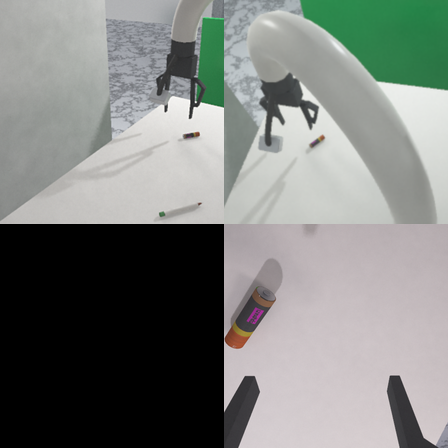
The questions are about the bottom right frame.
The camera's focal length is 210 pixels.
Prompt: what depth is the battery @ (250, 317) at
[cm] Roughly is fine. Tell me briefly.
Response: About 14 cm from the camera.

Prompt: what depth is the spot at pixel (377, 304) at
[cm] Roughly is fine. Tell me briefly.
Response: About 15 cm from the camera.

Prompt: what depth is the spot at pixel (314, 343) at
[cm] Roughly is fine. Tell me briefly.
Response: About 17 cm from the camera.

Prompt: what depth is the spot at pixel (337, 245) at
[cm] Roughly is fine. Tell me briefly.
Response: About 13 cm from the camera.

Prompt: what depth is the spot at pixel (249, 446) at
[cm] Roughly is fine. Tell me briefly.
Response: About 26 cm from the camera.

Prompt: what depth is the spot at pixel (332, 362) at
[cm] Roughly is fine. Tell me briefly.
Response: About 19 cm from the camera.

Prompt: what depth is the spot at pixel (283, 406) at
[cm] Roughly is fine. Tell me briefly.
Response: It's roughly 22 cm from the lens.

